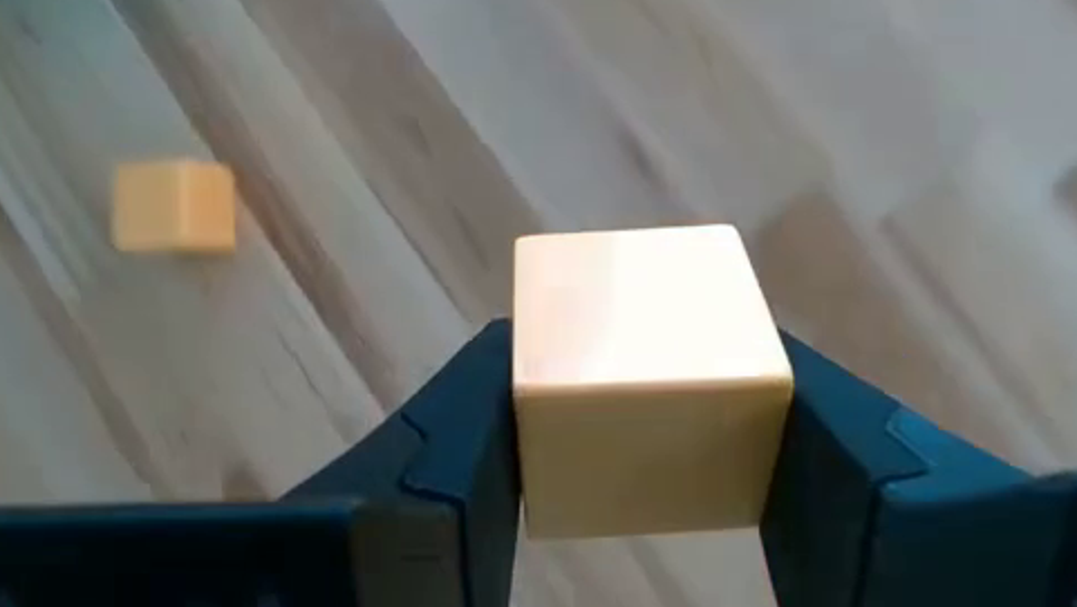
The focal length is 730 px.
Do you know how wide the small block @ (650, 359) is?
Answer:
3.1 centimeters
what depth is the small block @ (650, 359) at
1) 4.4 centimeters 2) 1.2 centimeters 3) 2.3 centimeters 4) 8.3 centimeters
Answer:
4
